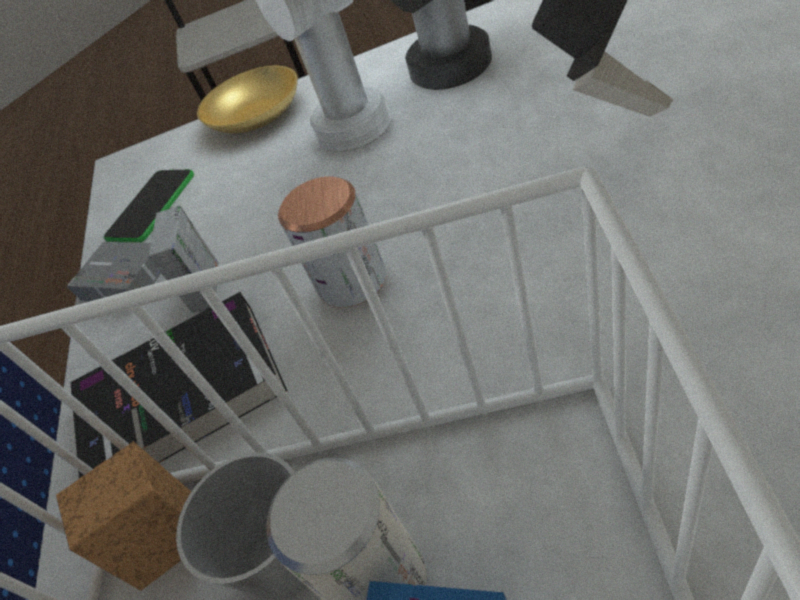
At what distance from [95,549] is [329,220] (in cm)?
30.1

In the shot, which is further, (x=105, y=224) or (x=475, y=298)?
(x=105, y=224)

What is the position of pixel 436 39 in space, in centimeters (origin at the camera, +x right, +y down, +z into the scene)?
(4.8, -34.0, 81.0)

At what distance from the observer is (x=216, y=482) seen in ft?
1.420

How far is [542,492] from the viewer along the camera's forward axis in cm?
43.9

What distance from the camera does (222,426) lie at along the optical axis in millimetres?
553

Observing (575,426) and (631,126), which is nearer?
(575,426)

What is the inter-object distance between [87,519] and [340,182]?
1.091 ft

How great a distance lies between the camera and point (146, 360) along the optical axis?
0.597 meters

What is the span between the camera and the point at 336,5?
0.698 metres

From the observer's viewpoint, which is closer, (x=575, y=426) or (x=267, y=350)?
(x=575, y=426)

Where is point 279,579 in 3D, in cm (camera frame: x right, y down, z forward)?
(-7.8, 18.0, 40.0)

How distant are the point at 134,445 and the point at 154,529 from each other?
0.201ft

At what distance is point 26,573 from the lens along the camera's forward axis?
99.2 centimetres

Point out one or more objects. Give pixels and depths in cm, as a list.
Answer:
- phone [148, 205]: 82.4 cm
- box [180, 252]: 61.5 cm

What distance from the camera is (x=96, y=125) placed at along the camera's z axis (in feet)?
10.639

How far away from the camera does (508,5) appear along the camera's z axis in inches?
37.58

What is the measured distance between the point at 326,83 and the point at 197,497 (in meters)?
0.516
